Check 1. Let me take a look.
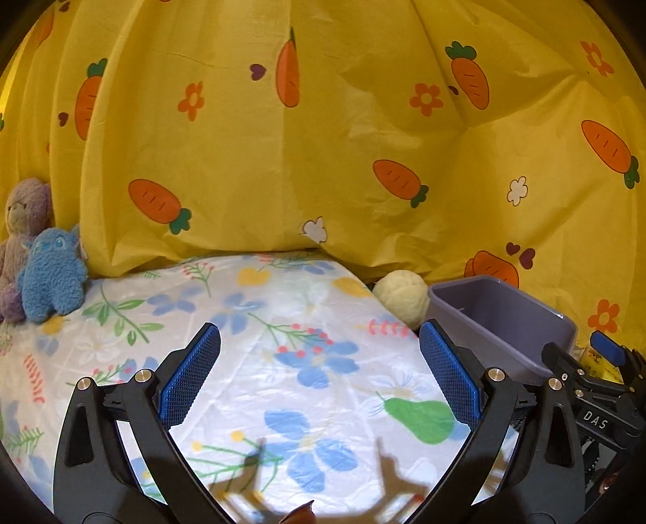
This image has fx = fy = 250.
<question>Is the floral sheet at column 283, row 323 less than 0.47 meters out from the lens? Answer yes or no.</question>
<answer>yes</answer>
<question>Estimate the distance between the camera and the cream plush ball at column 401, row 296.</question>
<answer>0.477 meters</answer>
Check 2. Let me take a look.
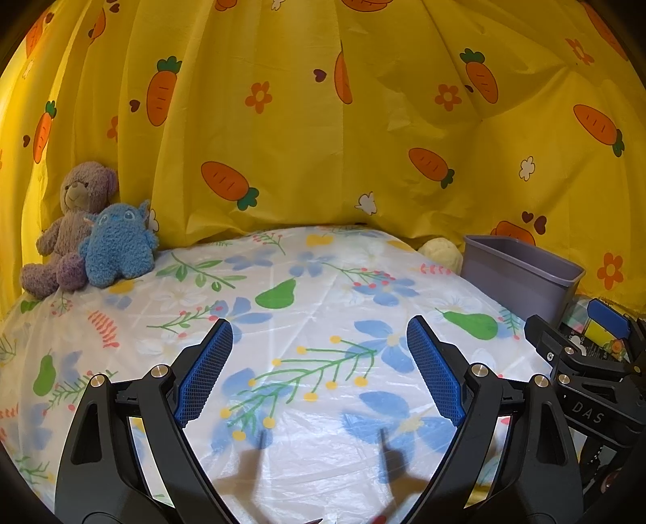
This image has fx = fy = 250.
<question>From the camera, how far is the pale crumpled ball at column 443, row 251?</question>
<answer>0.551 meters</answer>
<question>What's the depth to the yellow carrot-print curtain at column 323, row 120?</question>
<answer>0.461 meters</answer>
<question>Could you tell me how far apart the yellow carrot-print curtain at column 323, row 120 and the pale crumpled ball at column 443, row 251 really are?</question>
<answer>0.411 meters</answer>
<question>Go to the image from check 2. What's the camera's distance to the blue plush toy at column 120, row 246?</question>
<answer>0.378 meters</answer>
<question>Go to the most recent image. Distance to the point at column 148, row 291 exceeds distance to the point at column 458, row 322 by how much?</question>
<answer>0.067 meters</answer>
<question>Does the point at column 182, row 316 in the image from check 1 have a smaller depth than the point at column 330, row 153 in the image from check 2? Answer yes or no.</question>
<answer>yes</answer>
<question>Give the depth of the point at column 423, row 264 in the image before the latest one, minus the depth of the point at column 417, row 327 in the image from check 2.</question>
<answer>0.554 meters</answer>
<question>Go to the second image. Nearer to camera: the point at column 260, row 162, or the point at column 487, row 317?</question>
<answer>the point at column 487, row 317</answer>
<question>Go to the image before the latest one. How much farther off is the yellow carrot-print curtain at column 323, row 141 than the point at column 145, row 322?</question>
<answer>0.145 meters</answer>
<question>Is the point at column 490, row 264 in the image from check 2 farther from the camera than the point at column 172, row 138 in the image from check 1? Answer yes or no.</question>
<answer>no</answer>
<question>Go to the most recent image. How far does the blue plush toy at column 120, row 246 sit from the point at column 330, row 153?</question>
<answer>0.490 meters</answer>
